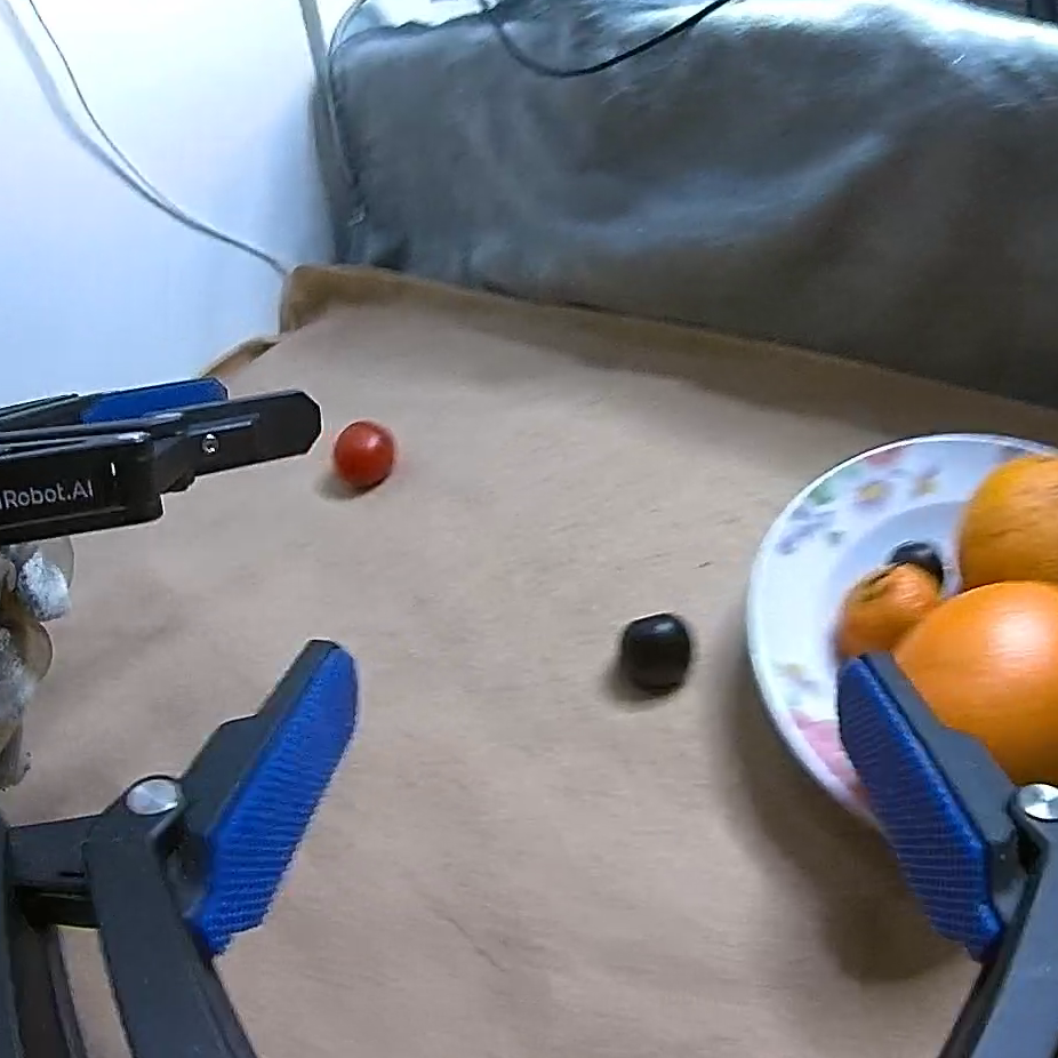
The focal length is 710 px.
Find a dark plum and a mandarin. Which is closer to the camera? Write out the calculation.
Dark plum: pixel (656, 651), depth ≈ 22.5 cm
Mandarin: pixel (890, 609), depth ≈ 20.2 cm
Comparison: 20.2 < 22.5
Answer: mandarin
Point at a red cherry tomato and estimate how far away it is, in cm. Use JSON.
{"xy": [365, 455], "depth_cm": 33.1}
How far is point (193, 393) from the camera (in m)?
0.23
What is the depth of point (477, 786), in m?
0.21
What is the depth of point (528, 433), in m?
0.35
